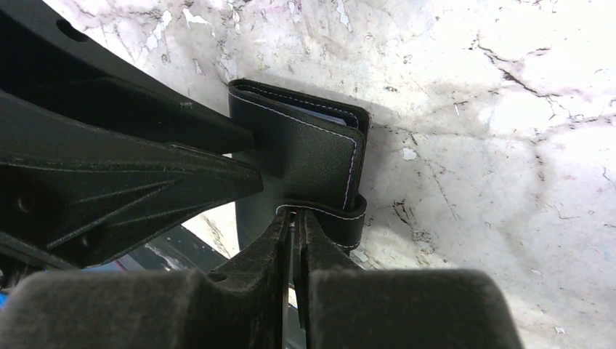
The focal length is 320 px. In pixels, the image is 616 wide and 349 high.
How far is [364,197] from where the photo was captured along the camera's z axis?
0.149 meters

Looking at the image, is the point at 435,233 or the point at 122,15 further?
the point at 122,15

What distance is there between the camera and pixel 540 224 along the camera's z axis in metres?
0.112

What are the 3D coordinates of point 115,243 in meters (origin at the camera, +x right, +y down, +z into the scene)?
(-0.080, 0.027, 0.127)

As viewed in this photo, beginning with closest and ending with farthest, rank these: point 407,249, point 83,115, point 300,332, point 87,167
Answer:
point 87,167
point 83,115
point 407,249
point 300,332

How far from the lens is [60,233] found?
10.9 cm

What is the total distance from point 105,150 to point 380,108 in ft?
0.323

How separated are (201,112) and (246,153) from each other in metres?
0.035

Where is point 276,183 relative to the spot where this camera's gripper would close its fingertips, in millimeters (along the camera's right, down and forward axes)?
(-10, -15, 8)

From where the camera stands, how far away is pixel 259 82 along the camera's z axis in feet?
0.514

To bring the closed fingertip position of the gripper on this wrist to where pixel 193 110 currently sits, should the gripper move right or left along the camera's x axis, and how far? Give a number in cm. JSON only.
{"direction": "left", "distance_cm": 4.2}

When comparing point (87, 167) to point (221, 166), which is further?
point (221, 166)

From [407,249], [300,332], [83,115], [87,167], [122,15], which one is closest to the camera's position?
[87,167]

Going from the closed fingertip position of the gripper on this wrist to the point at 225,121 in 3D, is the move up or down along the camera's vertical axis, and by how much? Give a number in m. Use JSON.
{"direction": "up", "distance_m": 0.043}

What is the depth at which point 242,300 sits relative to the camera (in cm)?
4.5

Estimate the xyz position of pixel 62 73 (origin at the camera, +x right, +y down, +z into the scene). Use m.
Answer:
(-0.084, -0.035, 0.105)

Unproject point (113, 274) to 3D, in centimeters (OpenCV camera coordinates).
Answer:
(-2.1, 1.1, 3.4)

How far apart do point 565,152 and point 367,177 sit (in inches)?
2.85

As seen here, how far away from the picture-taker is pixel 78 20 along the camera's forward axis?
0.745ft

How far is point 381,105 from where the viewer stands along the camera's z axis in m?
0.127

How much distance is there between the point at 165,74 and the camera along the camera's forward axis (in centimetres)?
19.7

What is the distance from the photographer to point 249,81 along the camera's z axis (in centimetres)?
15.7

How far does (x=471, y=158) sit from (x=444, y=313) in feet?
0.325

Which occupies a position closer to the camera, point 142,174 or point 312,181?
point 142,174

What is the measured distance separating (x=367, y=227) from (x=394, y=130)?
54 millimetres

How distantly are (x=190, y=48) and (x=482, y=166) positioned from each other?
158 mm

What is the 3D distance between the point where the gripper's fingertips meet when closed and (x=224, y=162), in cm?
4.3
